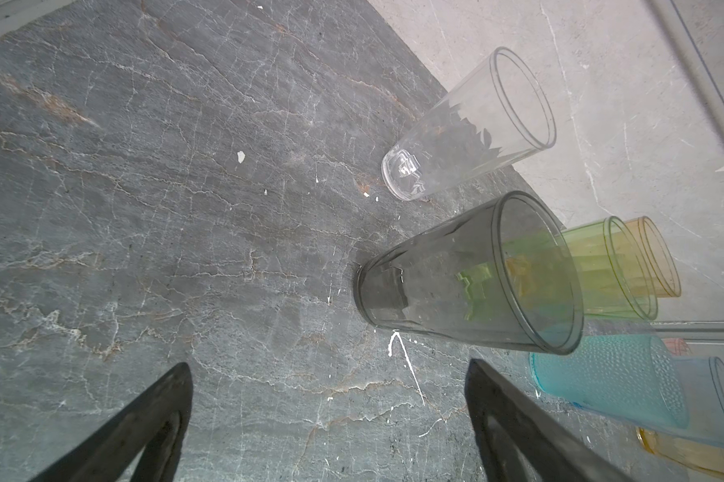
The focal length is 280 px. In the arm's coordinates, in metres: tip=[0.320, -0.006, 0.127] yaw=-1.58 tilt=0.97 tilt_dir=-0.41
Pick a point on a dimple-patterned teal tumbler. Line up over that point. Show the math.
Dimple-patterned teal tumbler: pixel (610, 386)
Spot straight below the gripper: (241, 365)
Offset right in the picture ≈ 0.365 m
Offset up in the picture ≈ -0.026 m
Picture right, in the arm's axes = (cos(yaw), sin(yaw)) = (cos(-1.58), sin(-1.58)) = (-0.009, -1.000)
Picture up, in the arm's axes = (-sin(yaw), cos(yaw)) = (1.000, -0.009)
Move = offset right × picture right + offset up × picture up = 0.365 × (-0.009, -1.000) + (-0.026) × (1.000, -0.009) = (-0.029, -0.365) m
New position = tip + move = (0.320, -0.006) + (-0.029, -0.365) = (0.291, -0.371) m
Distance to move = √((-0.029)² + (-0.365)²) = 0.366 m
Lined up before the move (within 0.02 m)? 0.366 ≥ 0.02, so no
